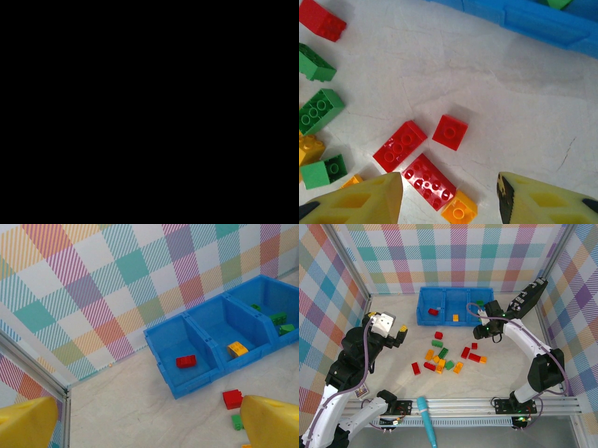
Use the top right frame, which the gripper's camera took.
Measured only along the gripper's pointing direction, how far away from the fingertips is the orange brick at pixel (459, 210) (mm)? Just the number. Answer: 74
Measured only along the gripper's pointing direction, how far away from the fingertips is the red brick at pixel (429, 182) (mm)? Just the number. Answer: 93
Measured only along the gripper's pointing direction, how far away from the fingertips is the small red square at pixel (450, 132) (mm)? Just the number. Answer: 111
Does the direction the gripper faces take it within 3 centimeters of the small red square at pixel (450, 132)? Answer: no
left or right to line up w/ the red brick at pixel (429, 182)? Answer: left
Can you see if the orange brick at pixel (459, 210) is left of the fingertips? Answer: no
